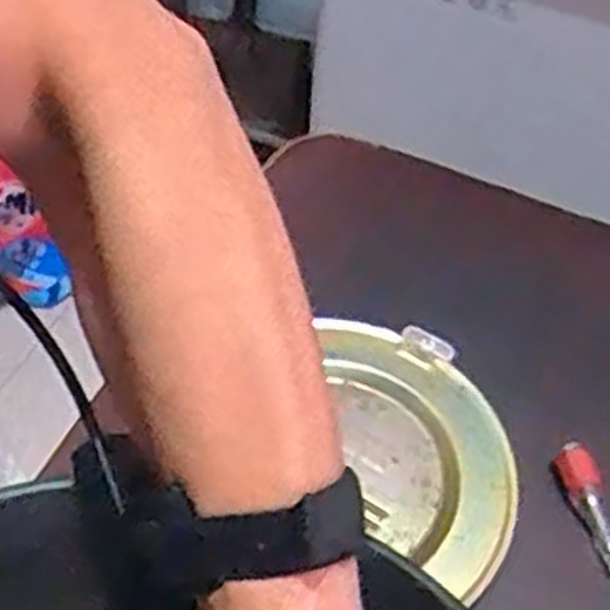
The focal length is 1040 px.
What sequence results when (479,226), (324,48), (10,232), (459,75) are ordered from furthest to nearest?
(10,232) > (324,48) > (459,75) > (479,226)

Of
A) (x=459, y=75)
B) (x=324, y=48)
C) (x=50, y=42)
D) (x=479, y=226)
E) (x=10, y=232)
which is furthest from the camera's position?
(x=10, y=232)

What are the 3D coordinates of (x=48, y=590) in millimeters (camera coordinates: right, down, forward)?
(-116, 130, 473)

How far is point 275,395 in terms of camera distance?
321 mm

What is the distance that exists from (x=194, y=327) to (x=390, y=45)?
108.0 centimetres

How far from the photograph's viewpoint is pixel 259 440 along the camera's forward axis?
31.8cm

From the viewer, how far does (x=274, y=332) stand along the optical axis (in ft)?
1.064

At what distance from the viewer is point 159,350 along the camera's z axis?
31.3cm

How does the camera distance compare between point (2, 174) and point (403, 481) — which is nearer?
point (403, 481)

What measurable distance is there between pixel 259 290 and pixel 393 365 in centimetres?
39.6

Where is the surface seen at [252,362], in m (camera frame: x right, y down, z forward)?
(-0.016, 0.018, 0.320)

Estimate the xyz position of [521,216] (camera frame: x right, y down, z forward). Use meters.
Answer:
(0.171, -0.070, 0.818)

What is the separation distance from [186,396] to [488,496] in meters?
0.387

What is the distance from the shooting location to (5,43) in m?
0.285

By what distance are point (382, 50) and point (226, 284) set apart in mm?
1090

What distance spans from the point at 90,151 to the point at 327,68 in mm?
1205

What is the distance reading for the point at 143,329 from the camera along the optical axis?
1.024 ft

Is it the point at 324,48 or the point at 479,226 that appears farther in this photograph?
the point at 324,48

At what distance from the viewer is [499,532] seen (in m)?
0.646

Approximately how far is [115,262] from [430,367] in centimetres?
42.5

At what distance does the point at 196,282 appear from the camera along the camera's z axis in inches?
12.35

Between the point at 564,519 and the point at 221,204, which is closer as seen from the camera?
the point at 221,204

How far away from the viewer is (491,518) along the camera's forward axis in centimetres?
65.2
